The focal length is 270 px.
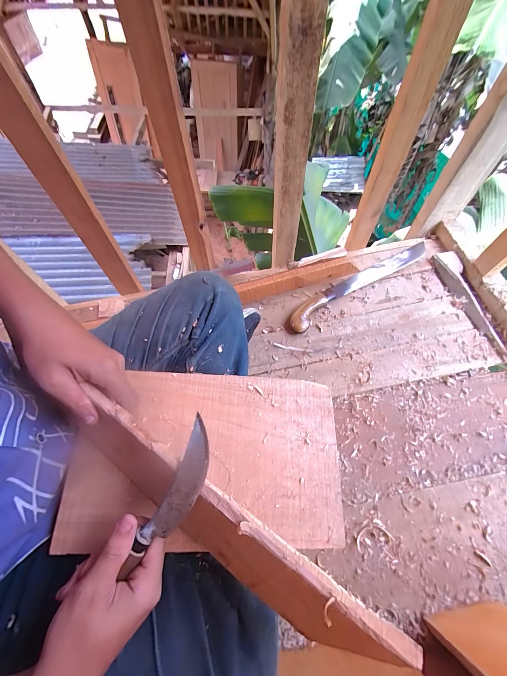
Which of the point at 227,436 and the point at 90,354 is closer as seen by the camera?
the point at 90,354

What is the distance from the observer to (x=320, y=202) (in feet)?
3.736

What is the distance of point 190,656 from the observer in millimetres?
248

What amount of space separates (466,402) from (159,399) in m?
0.580

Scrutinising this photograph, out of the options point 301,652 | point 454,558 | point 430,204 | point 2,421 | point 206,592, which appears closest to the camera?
point 2,421

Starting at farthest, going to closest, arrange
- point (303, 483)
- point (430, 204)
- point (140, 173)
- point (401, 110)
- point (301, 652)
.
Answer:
point (140, 173), point (430, 204), point (401, 110), point (301, 652), point (303, 483)

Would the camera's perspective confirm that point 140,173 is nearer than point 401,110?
No

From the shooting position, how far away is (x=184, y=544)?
0.303 m

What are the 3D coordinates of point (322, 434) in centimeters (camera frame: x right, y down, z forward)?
(9.4, 13.1, 36.3)

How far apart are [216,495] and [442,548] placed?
43.4 centimetres

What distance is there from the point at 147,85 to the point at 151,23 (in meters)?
0.064

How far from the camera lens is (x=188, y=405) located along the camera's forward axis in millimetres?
357

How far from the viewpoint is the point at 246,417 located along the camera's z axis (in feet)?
1.172

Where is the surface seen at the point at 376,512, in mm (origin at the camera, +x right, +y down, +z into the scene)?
(205, 292, 447)

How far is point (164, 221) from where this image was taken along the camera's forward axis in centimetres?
200.6

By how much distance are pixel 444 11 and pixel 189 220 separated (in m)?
0.472

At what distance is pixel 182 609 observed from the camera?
270mm

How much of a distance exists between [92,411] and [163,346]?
0.436 ft

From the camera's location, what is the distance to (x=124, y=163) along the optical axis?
2266mm

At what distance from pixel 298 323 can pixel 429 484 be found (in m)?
0.382

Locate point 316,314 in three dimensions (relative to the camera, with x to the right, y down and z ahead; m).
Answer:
(0.149, -0.055, 0.633)

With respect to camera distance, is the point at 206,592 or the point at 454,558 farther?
the point at 454,558

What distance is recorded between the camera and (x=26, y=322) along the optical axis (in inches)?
9.96
